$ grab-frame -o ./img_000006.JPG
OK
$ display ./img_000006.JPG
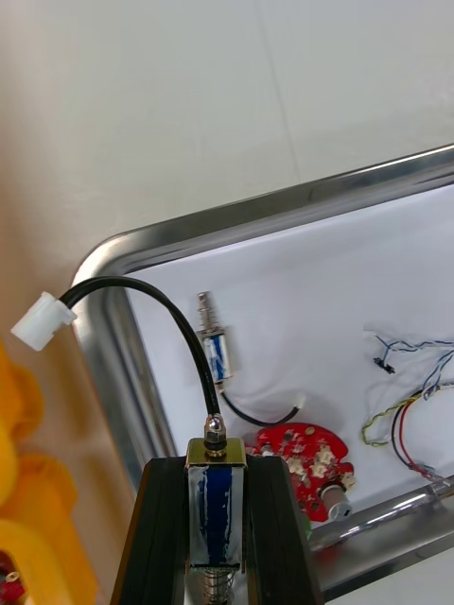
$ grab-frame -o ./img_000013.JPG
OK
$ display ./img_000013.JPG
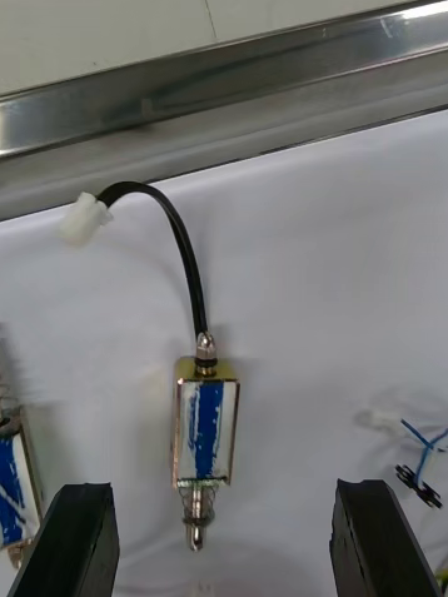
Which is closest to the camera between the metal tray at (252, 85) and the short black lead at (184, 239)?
metal tray
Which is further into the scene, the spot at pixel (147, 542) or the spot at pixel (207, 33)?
spot at pixel (147, 542)
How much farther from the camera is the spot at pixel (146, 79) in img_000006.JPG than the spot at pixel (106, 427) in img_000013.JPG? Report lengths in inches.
2.9
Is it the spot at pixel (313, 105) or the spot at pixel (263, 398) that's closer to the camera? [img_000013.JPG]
spot at pixel (313, 105)
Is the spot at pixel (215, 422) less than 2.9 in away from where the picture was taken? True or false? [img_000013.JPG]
false
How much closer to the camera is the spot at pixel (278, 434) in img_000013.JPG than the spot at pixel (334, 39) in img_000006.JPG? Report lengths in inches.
3.1
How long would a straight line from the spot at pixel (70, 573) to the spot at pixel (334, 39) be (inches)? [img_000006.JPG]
12.8
